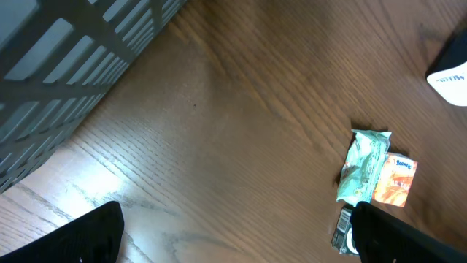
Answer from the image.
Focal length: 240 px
What depth does the camera see the teal packet at 365,159 at in cm? Leave out the unit. 33.1
Estimate the camera's range to the orange packet at 399,167. Use cm. Leave out the unit. 34.8
how long is the thing, the orange packet at 399,167
Use cm. Leave out the unit. 7.5
